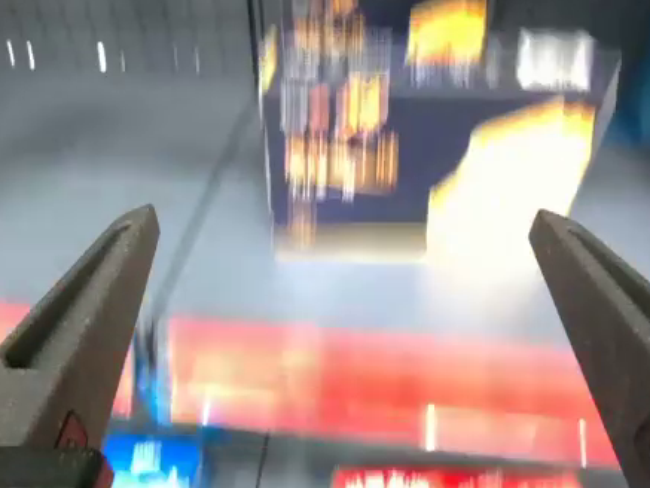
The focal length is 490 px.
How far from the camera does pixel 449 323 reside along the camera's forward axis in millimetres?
250

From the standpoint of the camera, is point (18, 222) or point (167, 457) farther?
point (167, 457)

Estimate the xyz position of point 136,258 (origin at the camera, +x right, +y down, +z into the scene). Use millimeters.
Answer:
(-41, 3, 107)

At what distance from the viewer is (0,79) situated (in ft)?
1.537

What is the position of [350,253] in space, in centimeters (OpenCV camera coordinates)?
(1.5, 0.6, 28.9)

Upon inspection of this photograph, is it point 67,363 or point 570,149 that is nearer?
point 67,363

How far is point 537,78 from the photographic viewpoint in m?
0.248

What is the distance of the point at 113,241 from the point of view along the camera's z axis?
10.3 cm

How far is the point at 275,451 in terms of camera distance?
61.6cm

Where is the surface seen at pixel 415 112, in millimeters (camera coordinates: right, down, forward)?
(47, -69, 257)

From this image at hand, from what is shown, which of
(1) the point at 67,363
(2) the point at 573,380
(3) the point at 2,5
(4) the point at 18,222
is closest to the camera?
(1) the point at 67,363

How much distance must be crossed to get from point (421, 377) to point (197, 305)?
0.120 m

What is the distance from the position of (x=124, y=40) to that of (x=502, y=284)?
0.406m

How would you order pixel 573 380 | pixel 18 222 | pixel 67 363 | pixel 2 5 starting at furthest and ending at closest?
pixel 2 5 → pixel 18 222 → pixel 573 380 → pixel 67 363

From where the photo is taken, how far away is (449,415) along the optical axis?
9.78 inches

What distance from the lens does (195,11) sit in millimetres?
441

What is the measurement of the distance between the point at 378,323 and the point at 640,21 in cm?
39.0

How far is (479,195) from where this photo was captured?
27.6cm

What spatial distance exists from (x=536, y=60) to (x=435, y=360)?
6.37 inches

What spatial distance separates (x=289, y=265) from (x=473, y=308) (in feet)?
0.337

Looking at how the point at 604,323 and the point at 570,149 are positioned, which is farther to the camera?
the point at 570,149

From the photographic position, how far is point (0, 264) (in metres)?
0.282

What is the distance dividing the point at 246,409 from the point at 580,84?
238 millimetres
